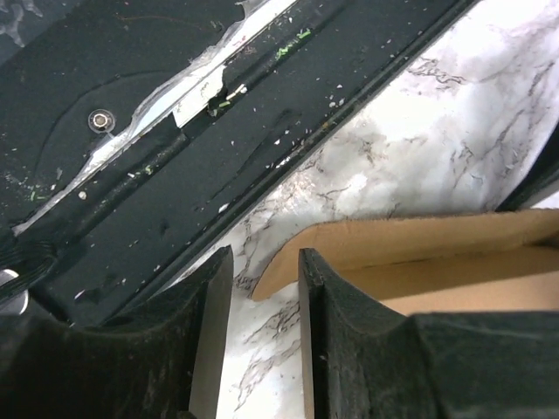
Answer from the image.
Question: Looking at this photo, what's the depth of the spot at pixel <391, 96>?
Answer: That's 8.2 in.

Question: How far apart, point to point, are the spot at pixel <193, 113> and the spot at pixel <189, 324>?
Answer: ~5.3 in

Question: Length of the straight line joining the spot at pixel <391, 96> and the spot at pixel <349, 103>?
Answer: Roughly 1.1 in in a straight line.

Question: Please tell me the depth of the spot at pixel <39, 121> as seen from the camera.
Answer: Around 6.4 in.

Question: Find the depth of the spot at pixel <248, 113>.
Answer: It's roughly 7.5 in from the lens.

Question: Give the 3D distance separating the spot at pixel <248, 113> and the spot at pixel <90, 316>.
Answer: About 5.4 in apart.

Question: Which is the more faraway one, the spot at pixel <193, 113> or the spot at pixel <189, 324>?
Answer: That's the spot at pixel <193, 113>.

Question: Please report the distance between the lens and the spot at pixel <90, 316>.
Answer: Close to 7.0 in.

